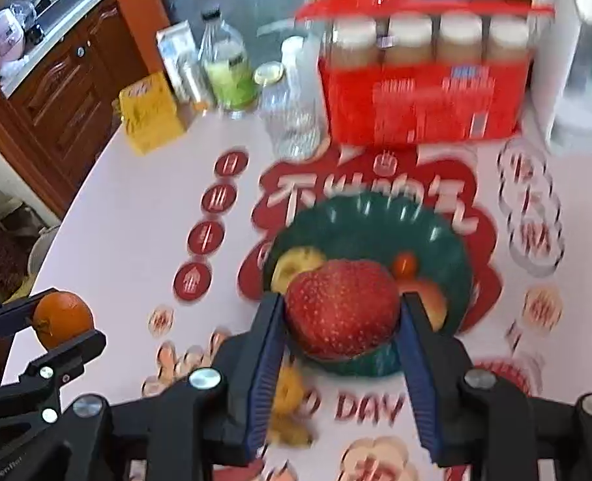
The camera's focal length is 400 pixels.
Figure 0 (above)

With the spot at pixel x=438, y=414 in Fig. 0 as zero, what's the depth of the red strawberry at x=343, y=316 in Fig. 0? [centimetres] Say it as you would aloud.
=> four centimetres
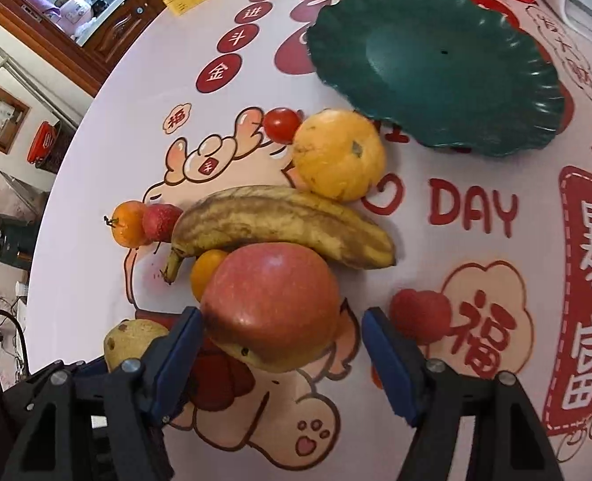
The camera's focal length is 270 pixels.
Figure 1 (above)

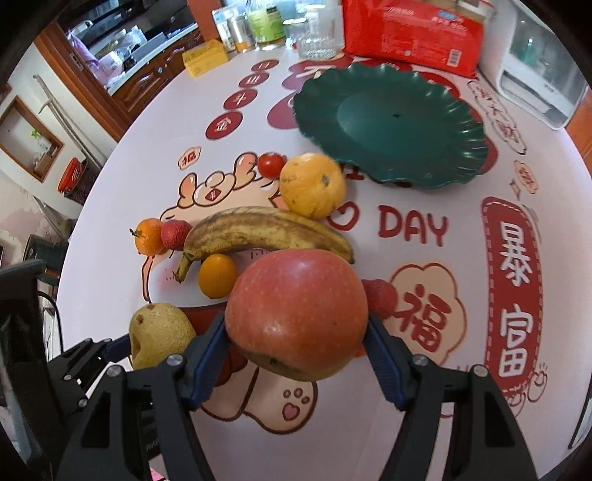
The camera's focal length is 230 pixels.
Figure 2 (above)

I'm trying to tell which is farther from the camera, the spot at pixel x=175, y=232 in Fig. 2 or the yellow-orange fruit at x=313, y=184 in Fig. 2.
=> the spot at pixel x=175, y=232 in Fig. 2
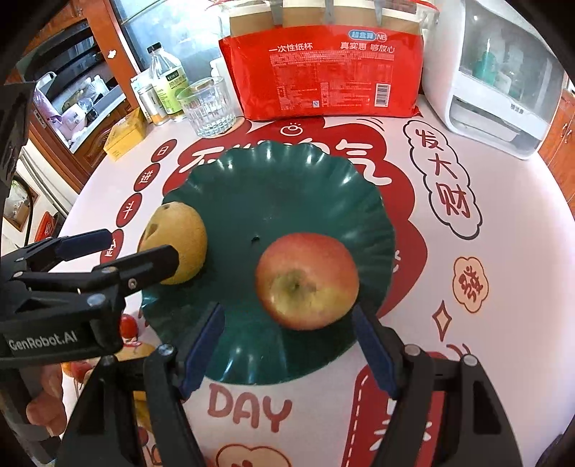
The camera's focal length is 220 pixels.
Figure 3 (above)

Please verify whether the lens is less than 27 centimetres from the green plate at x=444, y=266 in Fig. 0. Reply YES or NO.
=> NO
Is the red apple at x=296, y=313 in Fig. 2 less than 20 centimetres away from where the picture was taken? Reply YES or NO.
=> YES
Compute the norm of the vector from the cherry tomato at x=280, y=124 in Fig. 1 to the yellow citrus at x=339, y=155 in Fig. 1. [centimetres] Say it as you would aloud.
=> seven centimetres
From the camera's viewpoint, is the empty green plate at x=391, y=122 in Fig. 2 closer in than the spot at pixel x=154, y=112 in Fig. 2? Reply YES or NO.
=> YES
